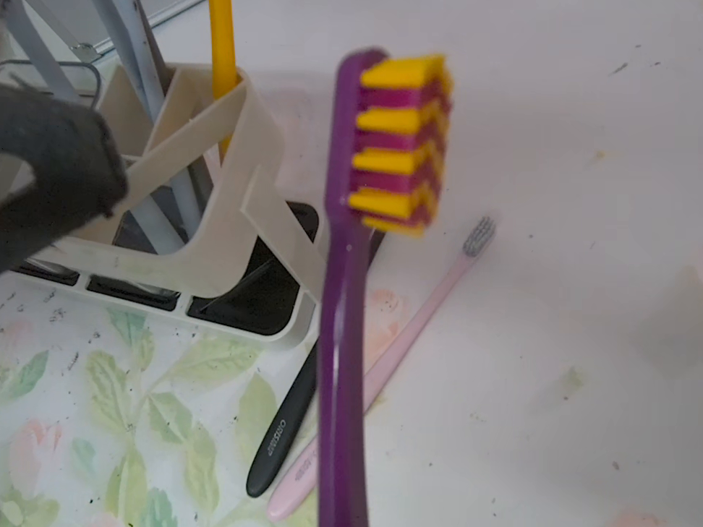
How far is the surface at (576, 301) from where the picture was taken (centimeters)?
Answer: 24.6 cm
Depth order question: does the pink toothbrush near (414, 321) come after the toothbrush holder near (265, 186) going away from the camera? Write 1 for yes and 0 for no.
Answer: 1
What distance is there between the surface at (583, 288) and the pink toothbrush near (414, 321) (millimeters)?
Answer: 85 mm
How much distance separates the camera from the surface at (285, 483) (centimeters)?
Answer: 23.9 cm
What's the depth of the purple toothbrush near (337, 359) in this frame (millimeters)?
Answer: 79 mm
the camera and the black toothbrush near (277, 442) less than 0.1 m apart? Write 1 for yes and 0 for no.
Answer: 0
